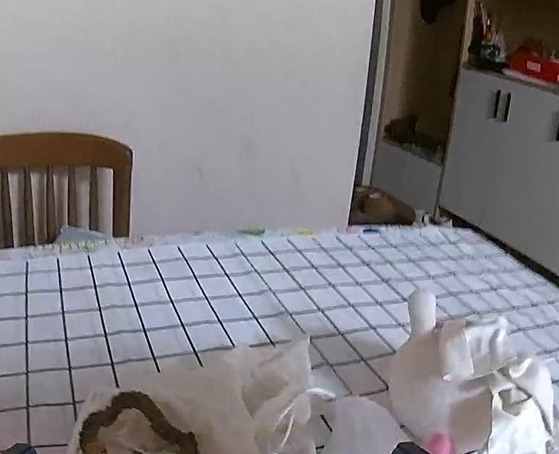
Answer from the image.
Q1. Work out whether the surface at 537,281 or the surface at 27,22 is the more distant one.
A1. The surface at 27,22

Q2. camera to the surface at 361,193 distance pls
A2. Around 3.4 m

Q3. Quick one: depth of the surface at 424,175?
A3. Around 3.1 m

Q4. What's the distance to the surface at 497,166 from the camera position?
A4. Around 2.6 m

